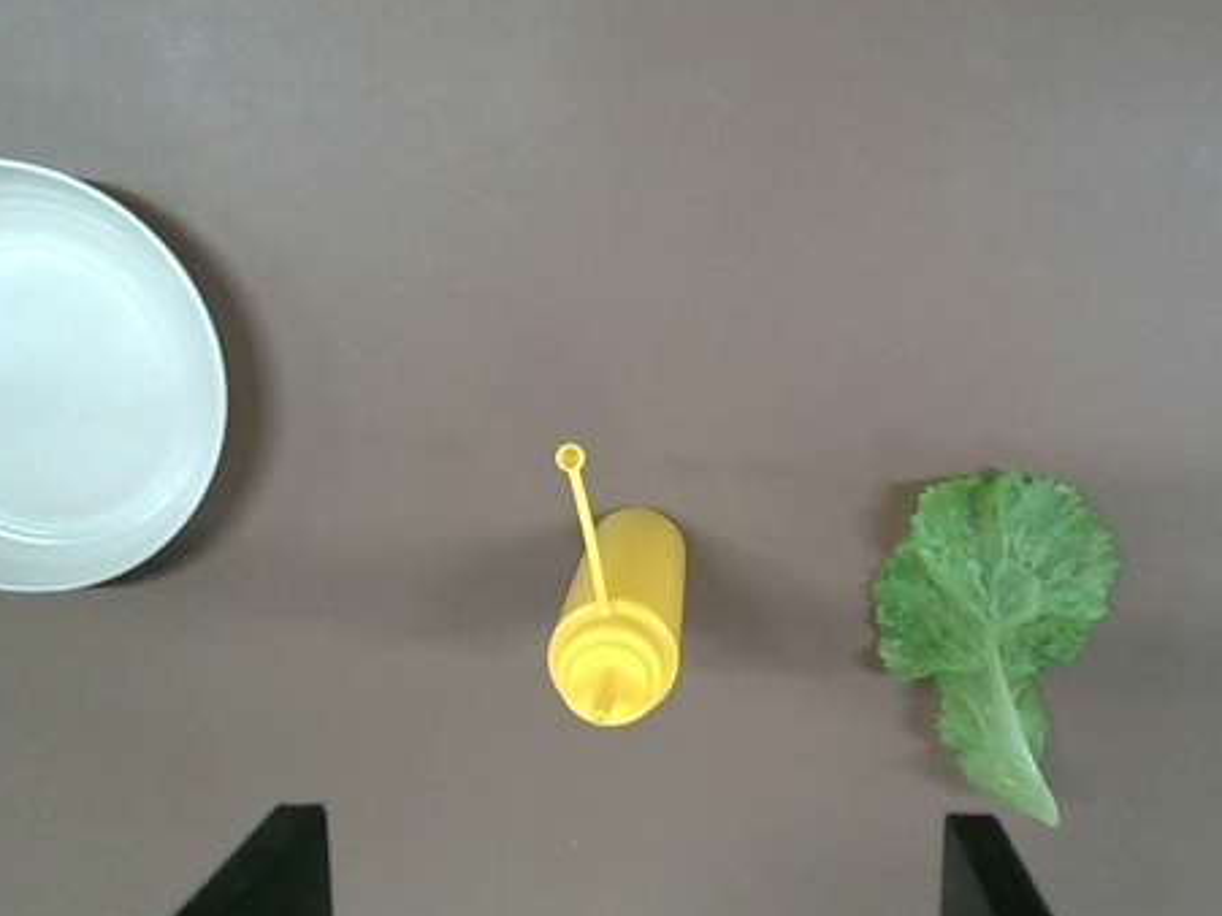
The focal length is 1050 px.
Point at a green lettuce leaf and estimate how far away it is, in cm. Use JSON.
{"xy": [993, 592], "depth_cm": 50.4}
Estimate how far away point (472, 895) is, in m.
0.556
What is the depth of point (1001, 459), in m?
0.510
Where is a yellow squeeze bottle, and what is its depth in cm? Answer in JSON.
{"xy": [619, 627], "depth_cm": 37.5}
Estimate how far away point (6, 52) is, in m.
0.467
